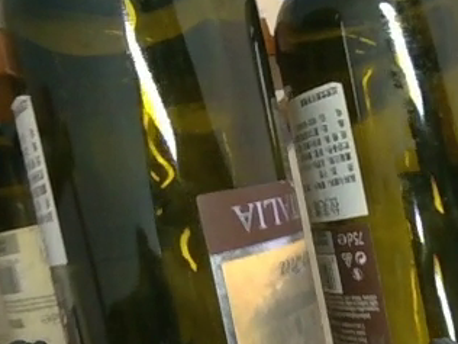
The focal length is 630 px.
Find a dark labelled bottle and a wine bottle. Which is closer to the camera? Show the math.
Dark labelled bottle: at (379, 50), depth ≈ 19.9 cm
Wine bottle: at (128, 9), depth ≈ 15.2 cm
Depths: 15.2 < 19.9
Closer to the camera: wine bottle
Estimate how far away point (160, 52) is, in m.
0.152
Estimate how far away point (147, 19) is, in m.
0.152
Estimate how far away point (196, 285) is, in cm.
15.4
